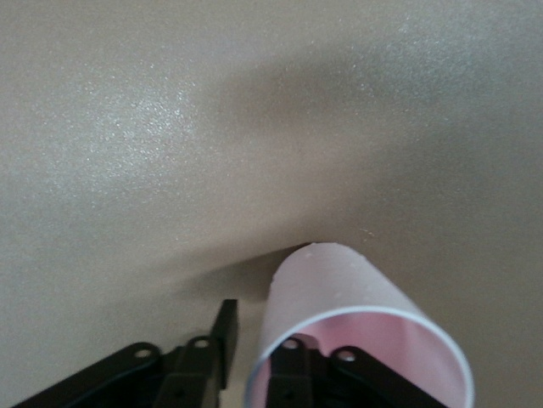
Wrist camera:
Checking the point at column 219, row 343 against the point at column 389, row 210, the farther from the camera turns out to be the point at column 389, row 210.
The estimated depth of the point at column 105, row 279 from the camera is 18.6 centimeters.
Between the point at column 13, row 332 and the cup at column 339, row 289, the one lying at greater depth is the point at column 13, row 332.
Seen from the camera, the point at column 353, row 144 lies at a depth of 17.1 centimeters.
